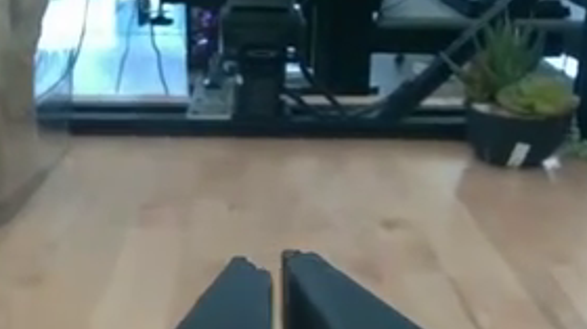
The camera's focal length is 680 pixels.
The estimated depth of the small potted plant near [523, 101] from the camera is 65.3 centimeters.
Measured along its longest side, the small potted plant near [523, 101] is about 15.2 centimeters.
